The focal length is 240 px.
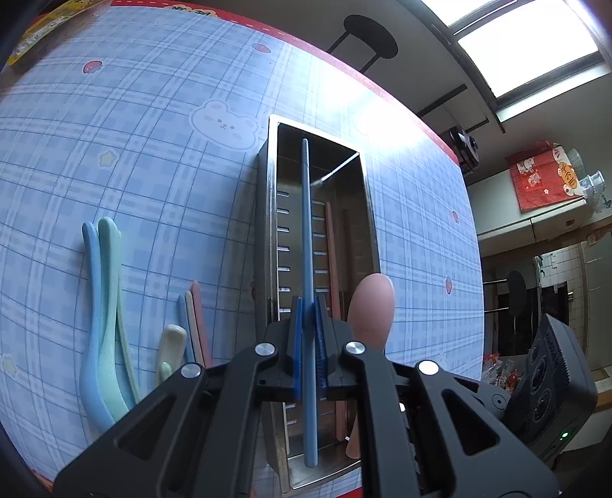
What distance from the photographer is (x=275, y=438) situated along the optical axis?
0.108 m

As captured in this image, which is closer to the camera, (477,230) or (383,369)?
(383,369)

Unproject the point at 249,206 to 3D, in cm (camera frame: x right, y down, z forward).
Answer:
(-4.4, -3.1, 18.0)

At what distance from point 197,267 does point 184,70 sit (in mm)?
205

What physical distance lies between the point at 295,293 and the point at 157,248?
10.8 cm

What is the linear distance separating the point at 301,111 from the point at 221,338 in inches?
9.54

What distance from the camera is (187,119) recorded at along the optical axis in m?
0.165

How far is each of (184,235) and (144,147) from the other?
8.2 cm

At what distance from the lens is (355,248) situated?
7.77 inches

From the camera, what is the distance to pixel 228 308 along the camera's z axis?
153 millimetres

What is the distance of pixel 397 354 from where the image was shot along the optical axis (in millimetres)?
228

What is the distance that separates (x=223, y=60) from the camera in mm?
199

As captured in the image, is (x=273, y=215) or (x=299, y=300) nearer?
(x=299, y=300)

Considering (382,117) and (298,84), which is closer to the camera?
(298,84)

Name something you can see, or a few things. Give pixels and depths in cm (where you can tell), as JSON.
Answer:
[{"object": "cream spoon", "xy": [168, 345], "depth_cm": 11.6}, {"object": "blue chopstick", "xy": [305, 215]}, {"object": "long steel utensil tray", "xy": [366, 199], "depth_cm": 19.4}, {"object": "pink chopstick", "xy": [332, 245], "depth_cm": 20.9}]

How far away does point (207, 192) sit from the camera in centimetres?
16.4

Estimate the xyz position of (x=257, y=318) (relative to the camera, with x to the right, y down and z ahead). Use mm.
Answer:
(-33, 50, 155)

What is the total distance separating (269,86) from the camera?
224mm
